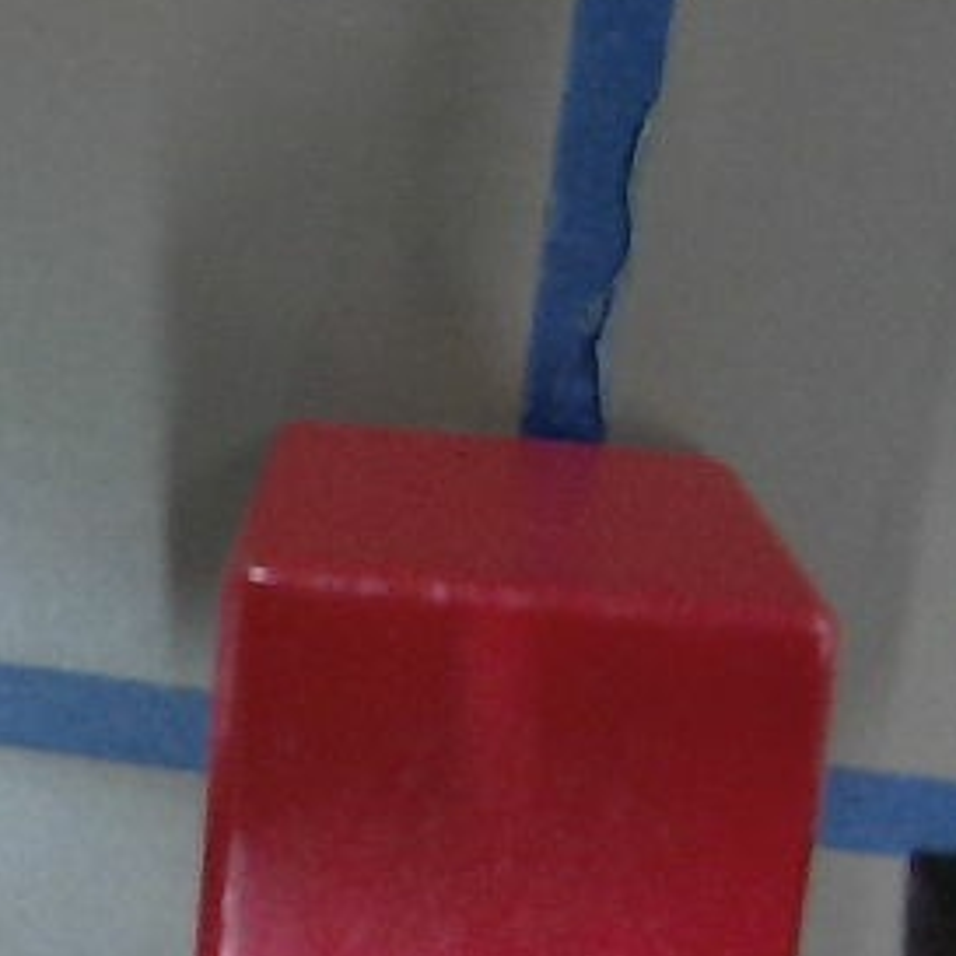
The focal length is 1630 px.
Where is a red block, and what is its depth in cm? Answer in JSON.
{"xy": [523, 698], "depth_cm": 13.1}
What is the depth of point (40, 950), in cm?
19.2
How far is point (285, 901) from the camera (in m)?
0.135
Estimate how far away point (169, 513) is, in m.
0.182
